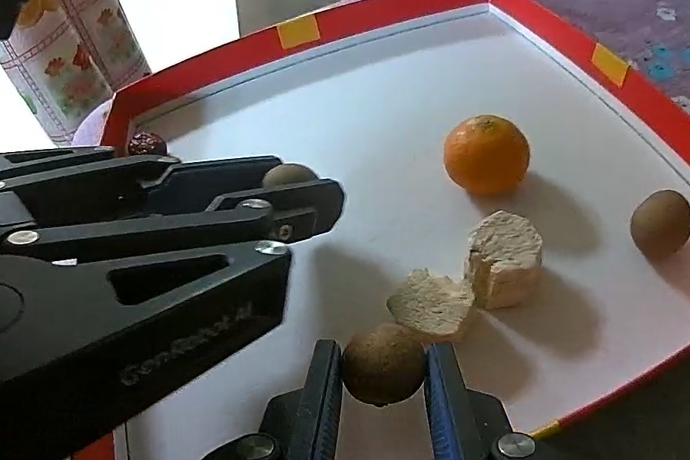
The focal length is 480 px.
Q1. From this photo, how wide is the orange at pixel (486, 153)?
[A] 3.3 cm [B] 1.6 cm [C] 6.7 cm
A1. [A]

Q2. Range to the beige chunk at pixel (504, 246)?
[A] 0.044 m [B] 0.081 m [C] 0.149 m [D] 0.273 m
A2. [C]

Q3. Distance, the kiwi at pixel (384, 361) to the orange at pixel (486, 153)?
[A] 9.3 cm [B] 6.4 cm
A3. [A]

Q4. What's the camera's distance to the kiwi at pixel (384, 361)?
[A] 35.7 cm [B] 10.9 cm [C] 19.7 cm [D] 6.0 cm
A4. [B]

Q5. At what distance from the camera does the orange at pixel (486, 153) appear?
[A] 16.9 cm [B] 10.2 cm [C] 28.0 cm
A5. [A]

